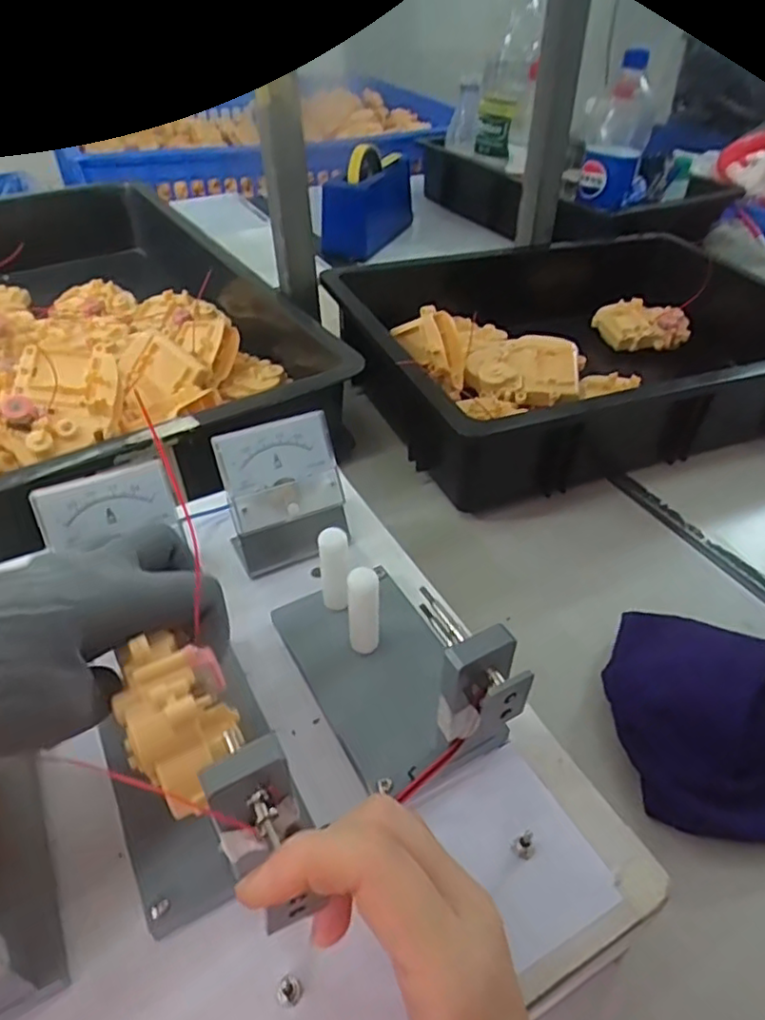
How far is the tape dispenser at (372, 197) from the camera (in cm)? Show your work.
Edges: (362, 144), (362, 262)
Physical size ≈ 17.2 cm
Apparent size = 262 - 144 = 118 px
Focal length ≈ 640 px
Distance from the camera = focal length × physical size / apparent size = 640 × 17.2 / 118 = 93.3 cm
